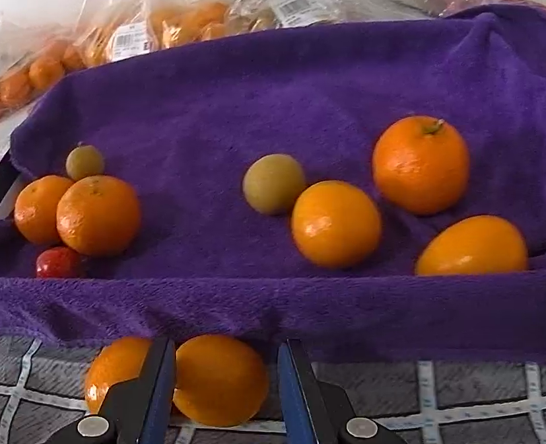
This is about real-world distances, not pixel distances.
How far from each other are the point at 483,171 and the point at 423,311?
4.03 inches

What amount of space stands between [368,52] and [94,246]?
0.208m

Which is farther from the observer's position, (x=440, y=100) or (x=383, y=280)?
(x=440, y=100)

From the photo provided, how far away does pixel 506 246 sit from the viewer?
121mm

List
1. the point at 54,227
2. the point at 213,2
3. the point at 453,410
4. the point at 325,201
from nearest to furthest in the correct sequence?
the point at 453,410 < the point at 325,201 < the point at 54,227 < the point at 213,2

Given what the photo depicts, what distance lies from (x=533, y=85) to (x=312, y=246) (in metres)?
0.152

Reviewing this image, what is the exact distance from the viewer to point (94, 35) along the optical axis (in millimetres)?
352

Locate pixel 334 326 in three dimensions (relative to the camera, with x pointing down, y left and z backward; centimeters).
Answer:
(3.2, -2.0, -12.4)

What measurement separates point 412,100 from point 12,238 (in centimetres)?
25.1

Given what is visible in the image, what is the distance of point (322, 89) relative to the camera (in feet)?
0.817

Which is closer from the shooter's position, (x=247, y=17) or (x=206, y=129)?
(x=206, y=129)

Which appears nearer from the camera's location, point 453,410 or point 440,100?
point 453,410

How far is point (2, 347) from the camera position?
0.164 m

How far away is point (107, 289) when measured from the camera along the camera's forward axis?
13.3 cm

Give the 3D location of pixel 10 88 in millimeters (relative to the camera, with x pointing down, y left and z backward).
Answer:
(-150, 277, -355)

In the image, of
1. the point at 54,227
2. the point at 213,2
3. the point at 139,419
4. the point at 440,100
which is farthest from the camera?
the point at 213,2

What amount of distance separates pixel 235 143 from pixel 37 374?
0.160 metres

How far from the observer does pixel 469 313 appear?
0.375 feet

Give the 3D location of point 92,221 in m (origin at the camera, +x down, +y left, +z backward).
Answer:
(-0.001, 0.080, -0.168)

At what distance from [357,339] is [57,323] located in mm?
118

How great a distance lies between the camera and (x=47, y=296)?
139mm

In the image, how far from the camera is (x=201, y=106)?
10.49 inches

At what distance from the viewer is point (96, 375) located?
116 mm
